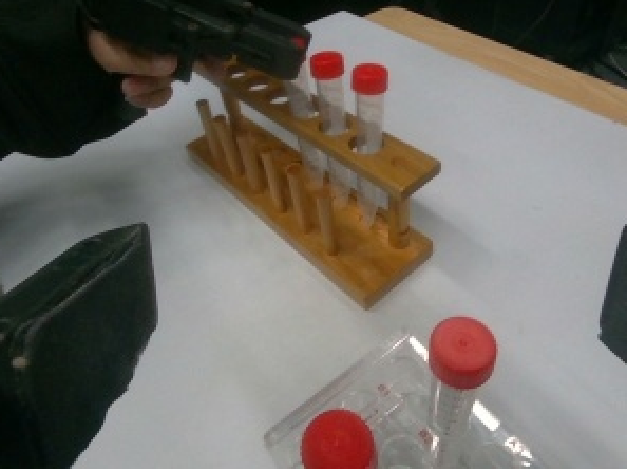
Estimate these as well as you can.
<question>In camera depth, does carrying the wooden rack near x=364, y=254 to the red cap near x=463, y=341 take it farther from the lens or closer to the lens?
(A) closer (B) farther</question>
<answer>(A)</answer>
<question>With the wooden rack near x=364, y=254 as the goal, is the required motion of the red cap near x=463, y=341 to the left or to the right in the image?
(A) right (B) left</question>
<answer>(B)</answer>
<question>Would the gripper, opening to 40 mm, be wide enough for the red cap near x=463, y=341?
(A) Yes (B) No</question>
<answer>(A)</answer>
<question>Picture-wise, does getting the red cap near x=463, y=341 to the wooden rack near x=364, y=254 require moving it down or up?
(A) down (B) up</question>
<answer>(B)</answer>
